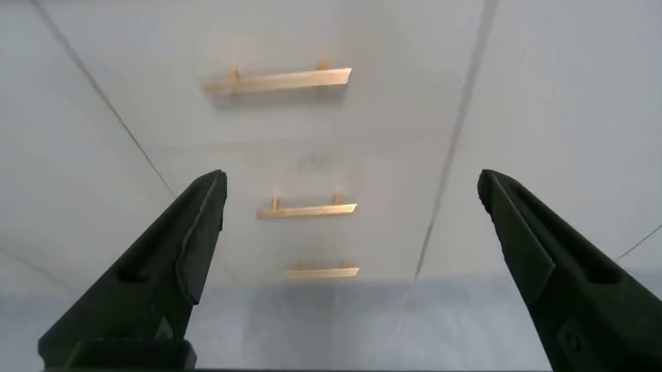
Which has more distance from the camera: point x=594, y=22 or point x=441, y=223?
point x=441, y=223
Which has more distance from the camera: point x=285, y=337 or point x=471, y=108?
point x=285, y=337
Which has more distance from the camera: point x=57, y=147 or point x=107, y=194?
point x=107, y=194
